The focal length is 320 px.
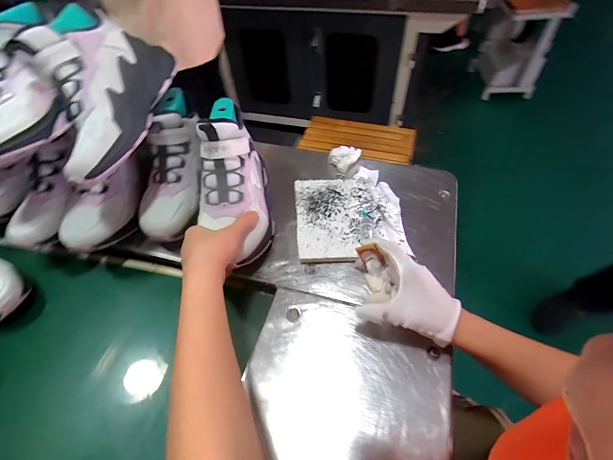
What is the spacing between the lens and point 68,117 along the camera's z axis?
41.2 cm

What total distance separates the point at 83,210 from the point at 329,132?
32.10 inches

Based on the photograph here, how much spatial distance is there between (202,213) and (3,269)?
31.1 centimetres

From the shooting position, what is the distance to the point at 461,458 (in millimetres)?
443

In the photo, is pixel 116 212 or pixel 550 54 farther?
pixel 550 54

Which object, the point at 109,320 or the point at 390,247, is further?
the point at 109,320

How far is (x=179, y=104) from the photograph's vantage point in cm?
50.8

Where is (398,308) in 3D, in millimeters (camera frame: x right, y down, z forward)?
(102, 87, 350)

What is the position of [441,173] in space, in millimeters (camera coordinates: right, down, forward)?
(238, -99, 557)

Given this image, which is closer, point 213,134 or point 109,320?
point 213,134

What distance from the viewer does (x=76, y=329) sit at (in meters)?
0.477

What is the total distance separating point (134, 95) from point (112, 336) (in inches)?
13.58

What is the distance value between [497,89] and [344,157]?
1.960 meters

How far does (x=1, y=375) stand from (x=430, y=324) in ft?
1.873

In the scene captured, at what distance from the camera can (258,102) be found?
1.748 m

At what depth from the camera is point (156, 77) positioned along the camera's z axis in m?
0.456

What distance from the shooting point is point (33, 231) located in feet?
1.529

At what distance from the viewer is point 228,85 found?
5.297 ft

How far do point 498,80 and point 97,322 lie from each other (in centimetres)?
235.6

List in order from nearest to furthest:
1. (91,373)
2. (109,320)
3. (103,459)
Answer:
(103,459)
(91,373)
(109,320)

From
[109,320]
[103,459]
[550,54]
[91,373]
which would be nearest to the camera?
[103,459]

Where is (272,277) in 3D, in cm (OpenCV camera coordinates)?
(-4.9, 6.9, 45.5)

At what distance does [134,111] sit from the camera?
423 mm
